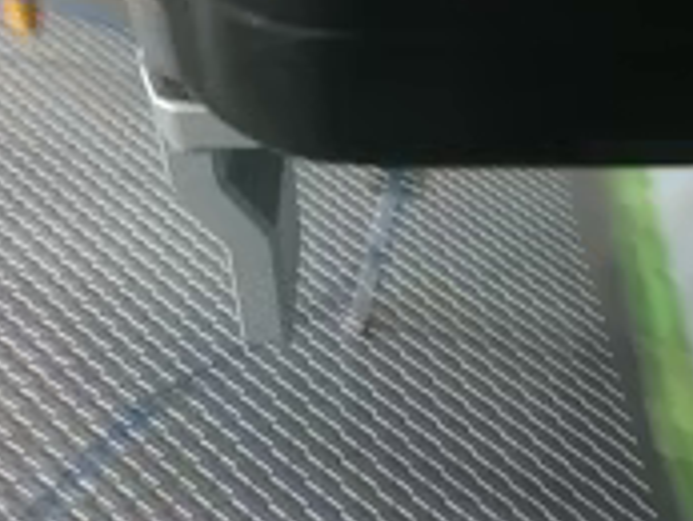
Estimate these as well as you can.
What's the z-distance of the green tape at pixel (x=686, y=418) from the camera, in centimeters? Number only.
78.5
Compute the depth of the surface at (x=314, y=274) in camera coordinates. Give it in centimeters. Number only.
82.6
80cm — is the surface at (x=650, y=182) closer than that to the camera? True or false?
False
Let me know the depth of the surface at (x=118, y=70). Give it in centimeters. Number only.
98.6
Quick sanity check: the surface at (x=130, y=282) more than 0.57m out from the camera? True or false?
True
